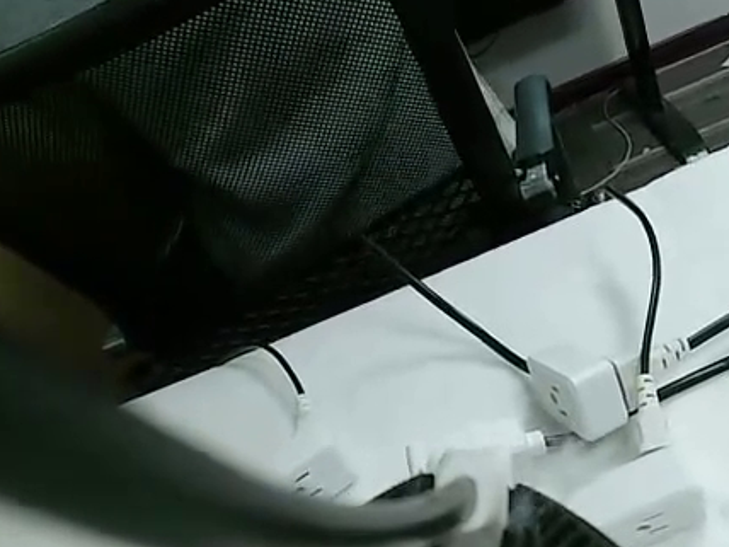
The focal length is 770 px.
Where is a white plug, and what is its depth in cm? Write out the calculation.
Position in the image: (642, 503)
Edges: (623, 465), (651, 543)
Span in the image = sqrt((651 - 623)^2 + (543 - 465)^2) = 83 px
Actual span: about 3.0 cm
Distance from the camera = focal length * actual span / span in the image = 770 * 3.0 / 83 = 27.8 cm
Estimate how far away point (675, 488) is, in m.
0.267
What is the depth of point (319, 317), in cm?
60.9
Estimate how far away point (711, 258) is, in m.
0.374
